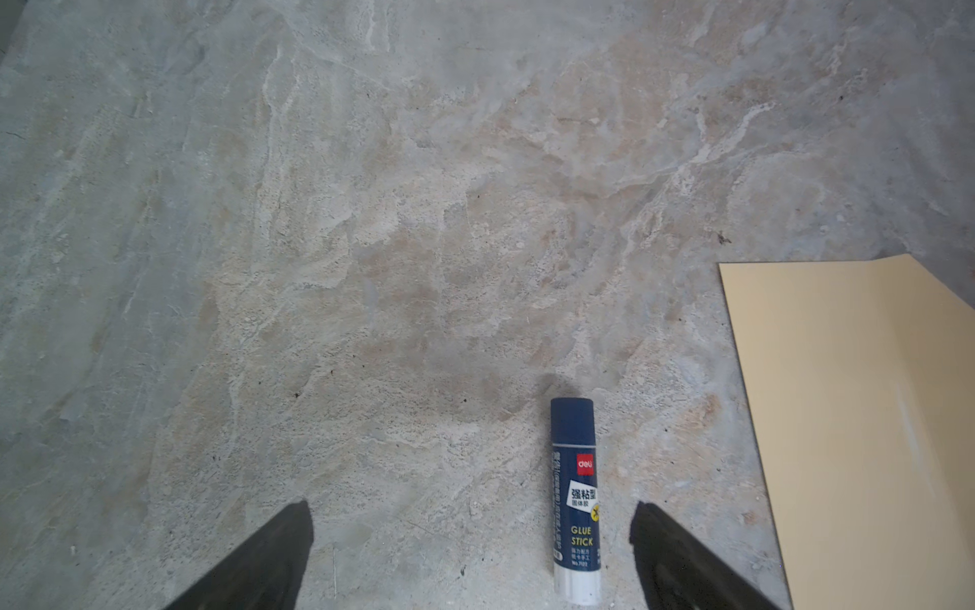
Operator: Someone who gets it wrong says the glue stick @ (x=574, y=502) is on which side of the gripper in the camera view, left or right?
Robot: Left
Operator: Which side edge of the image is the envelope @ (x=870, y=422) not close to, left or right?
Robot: Left
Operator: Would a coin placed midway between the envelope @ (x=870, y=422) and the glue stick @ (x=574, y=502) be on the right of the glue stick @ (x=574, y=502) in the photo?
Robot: Yes
